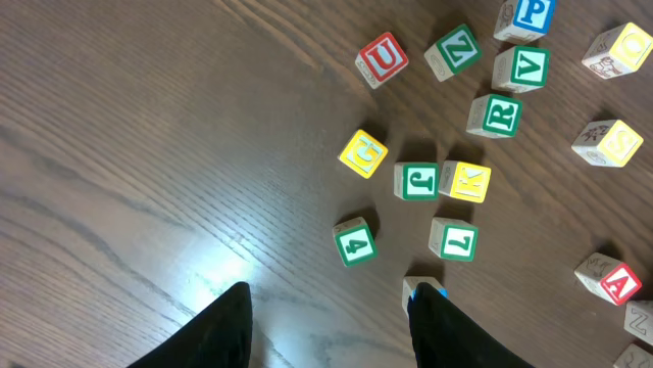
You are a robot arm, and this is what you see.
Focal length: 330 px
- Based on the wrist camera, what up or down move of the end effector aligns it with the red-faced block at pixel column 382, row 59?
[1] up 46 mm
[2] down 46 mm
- [1]
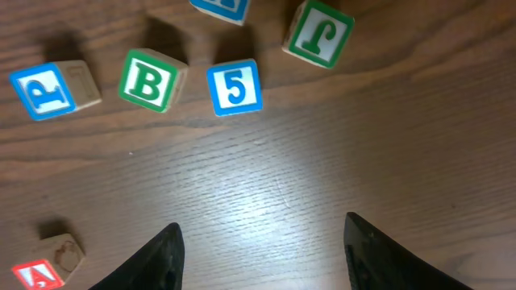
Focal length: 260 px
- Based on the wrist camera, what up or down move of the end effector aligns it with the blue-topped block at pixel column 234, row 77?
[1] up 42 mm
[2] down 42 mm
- [1]
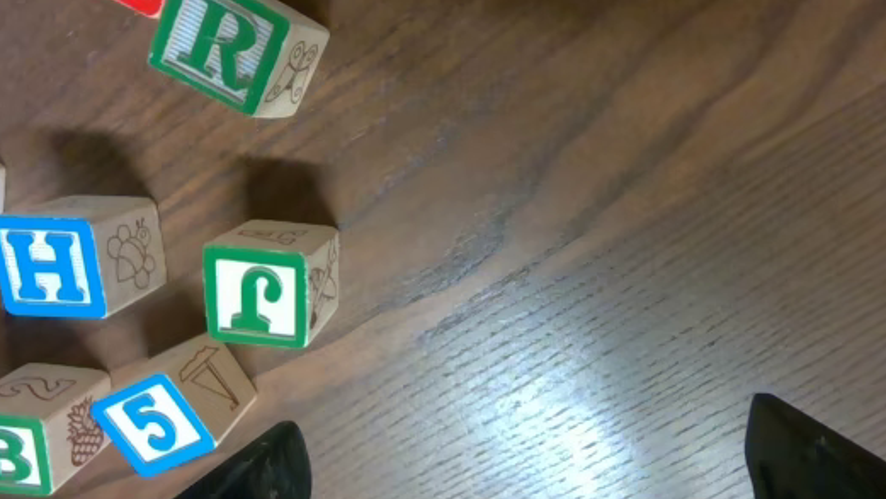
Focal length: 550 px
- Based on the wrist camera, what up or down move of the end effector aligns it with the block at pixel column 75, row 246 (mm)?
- Up 9 mm.
